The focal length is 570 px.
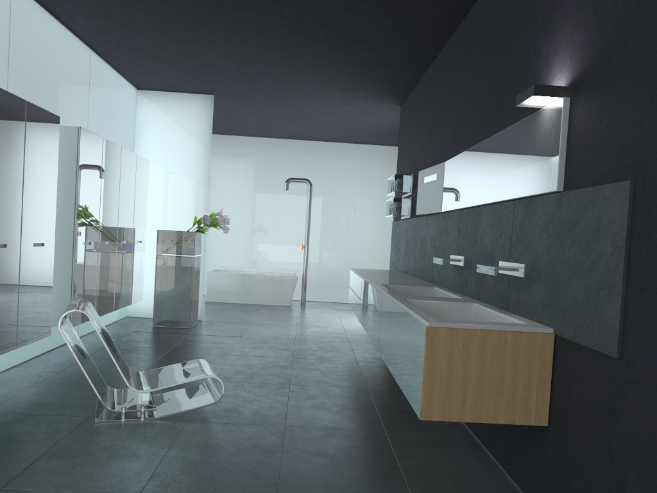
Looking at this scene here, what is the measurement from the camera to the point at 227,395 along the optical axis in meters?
5.32

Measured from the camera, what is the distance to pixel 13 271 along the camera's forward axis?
4.97m

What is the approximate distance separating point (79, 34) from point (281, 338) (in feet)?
15.6

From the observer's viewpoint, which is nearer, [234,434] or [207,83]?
[234,434]

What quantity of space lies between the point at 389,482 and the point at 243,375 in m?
2.82

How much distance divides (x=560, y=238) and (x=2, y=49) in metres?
5.17

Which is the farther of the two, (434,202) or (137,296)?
(137,296)

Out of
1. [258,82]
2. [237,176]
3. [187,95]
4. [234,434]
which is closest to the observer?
[234,434]

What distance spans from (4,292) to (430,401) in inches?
147

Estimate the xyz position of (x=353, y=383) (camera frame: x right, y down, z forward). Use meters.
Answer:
(0.27, 1.32, 6.02)

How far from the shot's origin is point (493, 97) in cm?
460

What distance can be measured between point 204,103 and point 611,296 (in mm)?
8060

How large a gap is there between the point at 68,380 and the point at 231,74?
4.84 meters

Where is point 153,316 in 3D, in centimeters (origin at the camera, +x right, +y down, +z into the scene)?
(-270, 88, 875)

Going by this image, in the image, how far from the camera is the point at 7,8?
17.6 ft

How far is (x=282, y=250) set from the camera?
13.4 m

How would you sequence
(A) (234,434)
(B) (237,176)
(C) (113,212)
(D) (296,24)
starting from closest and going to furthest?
(A) (234,434), (D) (296,24), (C) (113,212), (B) (237,176)

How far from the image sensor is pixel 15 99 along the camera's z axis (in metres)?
4.83

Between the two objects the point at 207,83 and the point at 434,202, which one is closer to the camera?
the point at 434,202

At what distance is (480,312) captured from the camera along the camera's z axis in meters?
4.28

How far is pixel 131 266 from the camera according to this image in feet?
27.4

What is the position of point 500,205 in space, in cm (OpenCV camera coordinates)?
(128, -40, 424)

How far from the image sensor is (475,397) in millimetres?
3212
